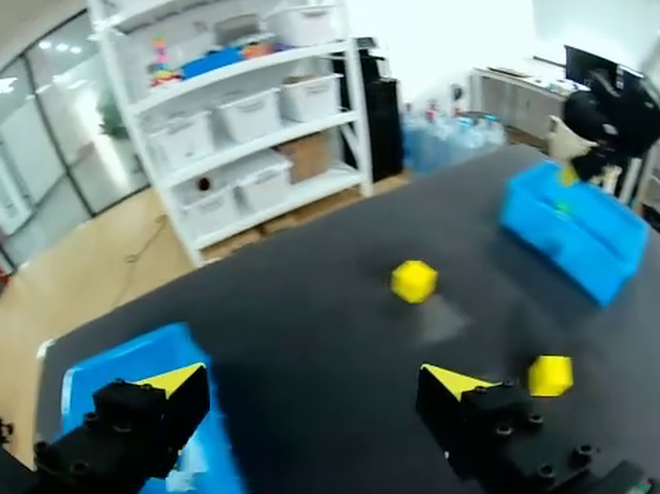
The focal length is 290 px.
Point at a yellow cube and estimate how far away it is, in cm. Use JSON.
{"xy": [413, 283], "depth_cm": 30.3}
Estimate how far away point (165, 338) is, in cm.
25.3
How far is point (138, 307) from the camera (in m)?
0.385
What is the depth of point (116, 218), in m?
2.286
